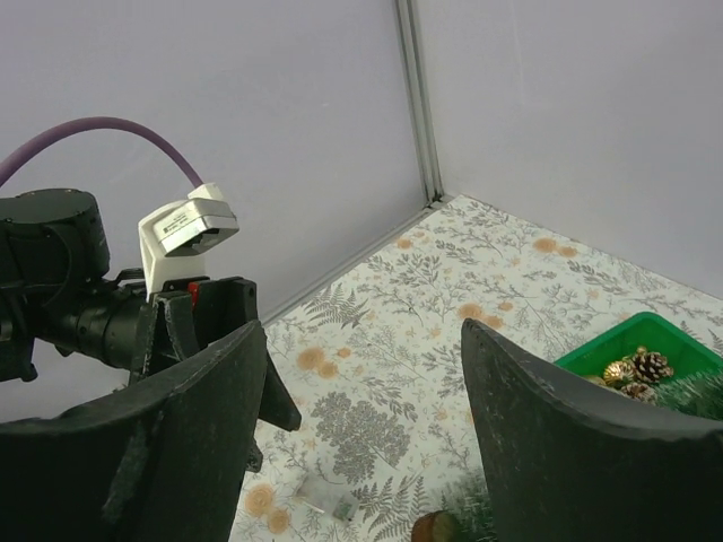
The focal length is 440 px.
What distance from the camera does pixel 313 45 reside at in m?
0.701

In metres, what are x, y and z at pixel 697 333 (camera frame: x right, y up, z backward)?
(0.447, -0.078, -0.589)

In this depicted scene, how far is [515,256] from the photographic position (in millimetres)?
776

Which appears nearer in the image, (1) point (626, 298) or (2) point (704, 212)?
(2) point (704, 212)

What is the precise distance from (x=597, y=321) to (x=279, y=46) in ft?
2.056

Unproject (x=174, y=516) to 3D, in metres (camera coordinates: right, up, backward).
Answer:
(-0.035, -0.044, -0.080)

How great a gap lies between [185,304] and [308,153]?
0.552 metres

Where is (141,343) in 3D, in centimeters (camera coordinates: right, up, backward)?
(-13.8, -4.2, -27.0)

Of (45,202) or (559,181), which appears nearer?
(45,202)

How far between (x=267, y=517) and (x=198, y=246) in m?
0.399

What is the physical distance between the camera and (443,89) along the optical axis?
816 mm

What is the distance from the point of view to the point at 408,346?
2.243ft

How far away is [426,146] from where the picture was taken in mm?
917

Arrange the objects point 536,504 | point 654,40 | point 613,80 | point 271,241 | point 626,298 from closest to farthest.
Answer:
1. point 536,504
2. point 654,40
3. point 613,80
4. point 626,298
5. point 271,241

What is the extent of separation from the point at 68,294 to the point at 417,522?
0.385 meters

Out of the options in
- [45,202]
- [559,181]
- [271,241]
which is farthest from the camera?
[271,241]

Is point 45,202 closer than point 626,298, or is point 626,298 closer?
point 45,202

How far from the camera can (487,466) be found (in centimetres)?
12.0

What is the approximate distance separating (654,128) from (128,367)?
64.3 cm

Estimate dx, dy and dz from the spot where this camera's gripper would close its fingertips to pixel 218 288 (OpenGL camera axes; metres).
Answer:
(-0.109, 0.010, -0.182)

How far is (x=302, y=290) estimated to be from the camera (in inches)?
34.85

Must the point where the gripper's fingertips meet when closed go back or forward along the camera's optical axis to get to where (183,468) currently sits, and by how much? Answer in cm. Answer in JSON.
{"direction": "back", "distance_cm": 6.6}

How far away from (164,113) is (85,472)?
662 mm

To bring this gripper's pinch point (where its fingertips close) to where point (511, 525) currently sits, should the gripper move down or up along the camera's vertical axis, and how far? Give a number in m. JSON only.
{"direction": "down", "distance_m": 0.038}

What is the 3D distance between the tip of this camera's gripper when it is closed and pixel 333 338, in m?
0.590

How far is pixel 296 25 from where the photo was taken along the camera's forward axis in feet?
2.202

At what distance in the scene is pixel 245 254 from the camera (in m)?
0.790
